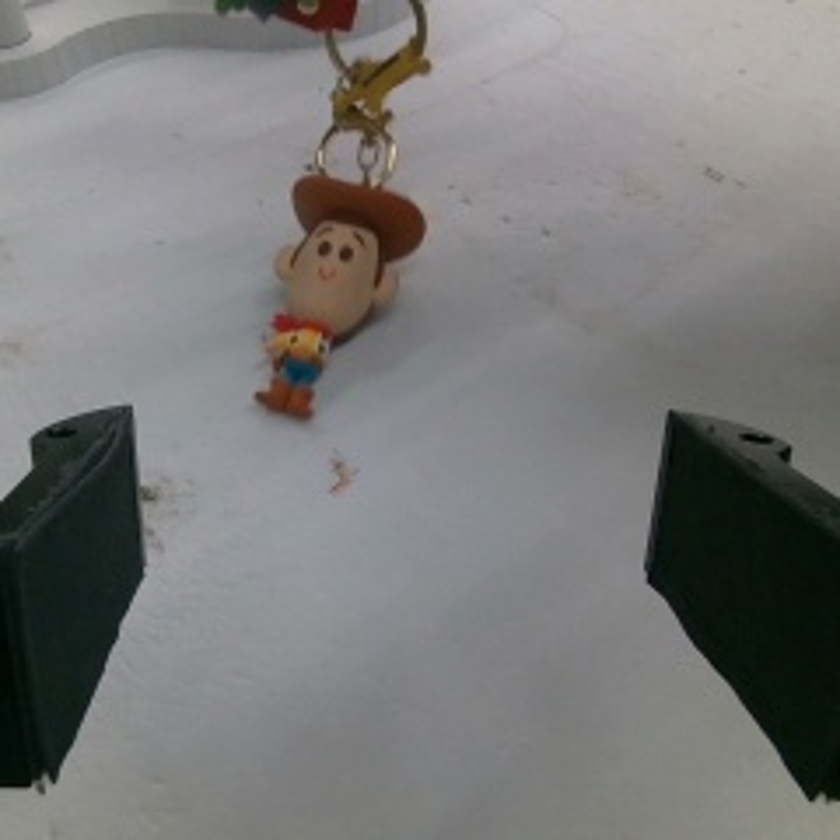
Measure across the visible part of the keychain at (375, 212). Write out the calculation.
Real size ≈ 4.0 cm
Opposite edges: (293, 194), (426, 224)
Apparent size = sqrt((426 - 293)^2 + (224 - 194)^2) = 136 px
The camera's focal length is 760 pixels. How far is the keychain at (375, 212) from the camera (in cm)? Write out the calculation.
Depth = focal length * real size / apparent size = 760 * 4.0 / 136 = 22.4 cm
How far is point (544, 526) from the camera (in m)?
0.18
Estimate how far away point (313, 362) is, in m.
0.21
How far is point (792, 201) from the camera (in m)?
0.27
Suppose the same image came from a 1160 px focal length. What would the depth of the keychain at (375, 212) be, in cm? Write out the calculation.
Depth = focal length * real size / apparent size = 1160 * 4.0 / 136 = 34.1 cm
